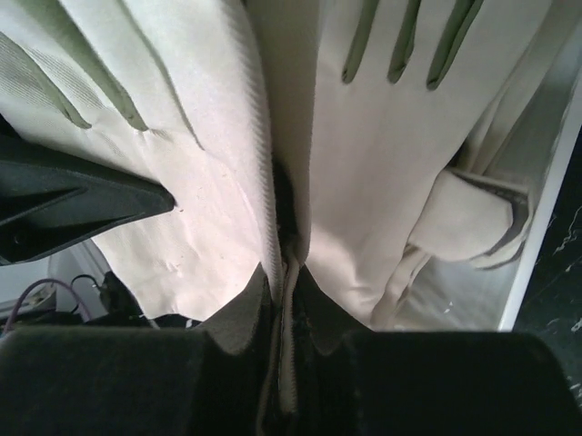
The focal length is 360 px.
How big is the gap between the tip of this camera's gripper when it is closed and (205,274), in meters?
0.056

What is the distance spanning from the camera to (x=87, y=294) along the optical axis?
653 millimetres

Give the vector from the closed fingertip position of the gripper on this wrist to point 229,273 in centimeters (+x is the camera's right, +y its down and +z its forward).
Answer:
(-2.8, 0.6, 2.5)

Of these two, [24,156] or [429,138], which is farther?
[429,138]

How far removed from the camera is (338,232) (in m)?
0.278

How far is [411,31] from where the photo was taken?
0.701ft

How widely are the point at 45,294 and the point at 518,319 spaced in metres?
0.851

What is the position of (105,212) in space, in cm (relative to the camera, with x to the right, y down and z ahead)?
(-8.5, -0.4, 16.1)

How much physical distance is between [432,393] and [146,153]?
0.479 ft

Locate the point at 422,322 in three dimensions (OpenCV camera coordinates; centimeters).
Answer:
(10.2, 7.9, 27.7)

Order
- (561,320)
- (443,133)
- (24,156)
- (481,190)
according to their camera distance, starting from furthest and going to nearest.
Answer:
1. (561,320)
2. (443,133)
3. (481,190)
4. (24,156)

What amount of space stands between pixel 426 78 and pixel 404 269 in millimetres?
124

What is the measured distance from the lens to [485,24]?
0.585ft

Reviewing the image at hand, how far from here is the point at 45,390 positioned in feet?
0.097

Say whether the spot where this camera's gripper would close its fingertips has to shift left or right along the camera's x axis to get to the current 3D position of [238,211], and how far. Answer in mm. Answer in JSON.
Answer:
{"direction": "left", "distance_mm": 20}

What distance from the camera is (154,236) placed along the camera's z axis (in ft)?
0.598

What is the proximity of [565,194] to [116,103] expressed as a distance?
254 mm

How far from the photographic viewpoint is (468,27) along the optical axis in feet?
0.607

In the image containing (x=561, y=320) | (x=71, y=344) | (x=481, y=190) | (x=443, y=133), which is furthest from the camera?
(x=561, y=320)

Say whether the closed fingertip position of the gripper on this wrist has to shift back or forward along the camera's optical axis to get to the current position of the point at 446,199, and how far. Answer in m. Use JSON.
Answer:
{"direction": "forward", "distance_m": 0.045}

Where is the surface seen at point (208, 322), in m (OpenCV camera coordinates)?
(-0.019, 0.023, 0.083)

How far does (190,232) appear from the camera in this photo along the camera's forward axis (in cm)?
17.1

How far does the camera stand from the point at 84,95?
0.426 feet

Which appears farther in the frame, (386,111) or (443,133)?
(386,111)

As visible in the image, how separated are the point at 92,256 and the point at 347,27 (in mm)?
586

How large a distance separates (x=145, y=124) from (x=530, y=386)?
146mm

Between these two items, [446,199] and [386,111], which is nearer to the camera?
[446,199]
